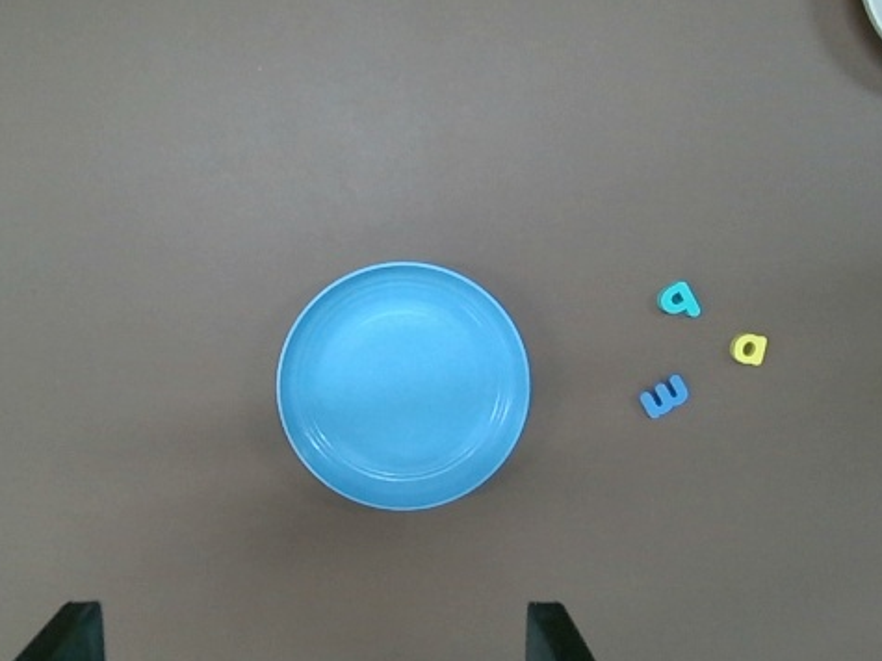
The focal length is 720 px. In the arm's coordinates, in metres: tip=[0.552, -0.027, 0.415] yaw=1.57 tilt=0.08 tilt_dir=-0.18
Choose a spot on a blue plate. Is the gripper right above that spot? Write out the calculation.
Blue plate: pixel (403, 370)
Where the gripper would land: (356, 338)
Gap right in the picture ≈ 0.037 m
Gap up in the picture ≈ -0.027 m
Picture right, in the arm's axes = (cos(yaw), sin(yaw)) = (cos(1.57), sin(1.57)) = (0.001, 1.000)
Picture up, in the arm's axes = (-sin(yaw), cos(yaw)) = (-1.000, 0.001)
Move = gap right × picture right + gap up × picture up = 0.037 × (0.001, 1.000) + (-0.027) × (-1.000, 0.001) = (0.027, 0.037) m
Target = tip + move = (0.552, -0.027) + (0.027, 0.037) = (0.579, 0.010) m
Distance to move = √(0.027² + 0.037²) = 0.046 m
Lined up (within 0.02 m)? 0.046 ≥ 0.02, so no
